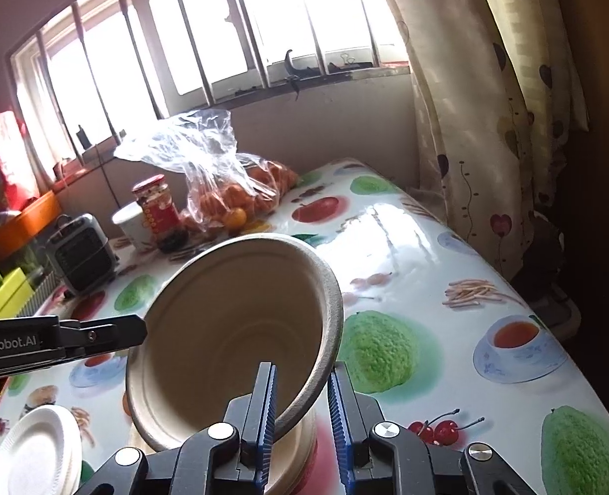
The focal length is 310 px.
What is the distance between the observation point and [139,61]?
0.599 m

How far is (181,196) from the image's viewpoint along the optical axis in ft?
2.408

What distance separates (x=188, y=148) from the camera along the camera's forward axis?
54.7 cm

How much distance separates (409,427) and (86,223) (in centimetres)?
57.9

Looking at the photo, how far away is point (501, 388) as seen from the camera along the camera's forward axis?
175mm

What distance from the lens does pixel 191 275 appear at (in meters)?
0.187

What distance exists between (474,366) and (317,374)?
0.163m

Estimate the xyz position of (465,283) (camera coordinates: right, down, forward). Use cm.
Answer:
(16.0, 3.1, 27.7)

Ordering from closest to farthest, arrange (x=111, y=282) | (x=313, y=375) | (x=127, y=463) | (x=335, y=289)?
(x=127, y=463), (x=313, y=375), (x=335, y=289), (x=111, y=282)

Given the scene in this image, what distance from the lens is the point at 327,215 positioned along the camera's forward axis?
0.488 m

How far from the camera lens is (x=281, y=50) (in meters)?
0.696

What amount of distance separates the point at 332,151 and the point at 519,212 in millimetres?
457

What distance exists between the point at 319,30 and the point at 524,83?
1.784 feet

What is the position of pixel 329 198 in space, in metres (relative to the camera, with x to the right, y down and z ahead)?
(0.044, -0.087, 0.539)

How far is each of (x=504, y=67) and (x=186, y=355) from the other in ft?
2.059

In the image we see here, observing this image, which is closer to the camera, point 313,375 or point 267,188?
point 313,375

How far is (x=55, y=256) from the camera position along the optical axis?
42.2cm

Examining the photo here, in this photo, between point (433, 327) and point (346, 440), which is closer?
point (346, 440)

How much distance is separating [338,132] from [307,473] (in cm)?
71.2

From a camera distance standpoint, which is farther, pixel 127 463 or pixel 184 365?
pixel 184 365

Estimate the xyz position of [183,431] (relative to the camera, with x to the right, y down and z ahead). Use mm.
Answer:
(-63, 93, 129)

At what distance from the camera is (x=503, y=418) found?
0.156 m

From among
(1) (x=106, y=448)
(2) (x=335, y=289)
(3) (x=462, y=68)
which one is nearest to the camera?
(2) (x=335, y=289)
